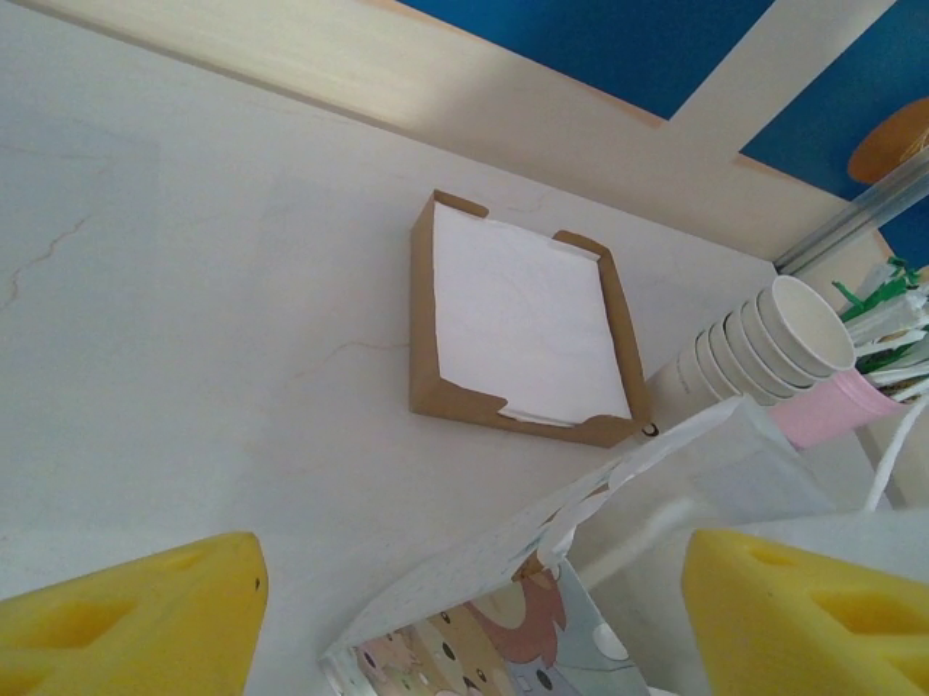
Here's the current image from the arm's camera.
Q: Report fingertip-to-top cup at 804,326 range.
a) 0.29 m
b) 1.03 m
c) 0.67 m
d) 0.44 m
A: d
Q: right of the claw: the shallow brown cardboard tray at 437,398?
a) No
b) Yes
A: a
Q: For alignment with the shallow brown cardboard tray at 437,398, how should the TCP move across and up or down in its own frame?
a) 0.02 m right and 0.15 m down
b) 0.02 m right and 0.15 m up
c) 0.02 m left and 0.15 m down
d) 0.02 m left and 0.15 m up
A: c
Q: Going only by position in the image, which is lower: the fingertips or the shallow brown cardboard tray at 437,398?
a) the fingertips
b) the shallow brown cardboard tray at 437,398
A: a
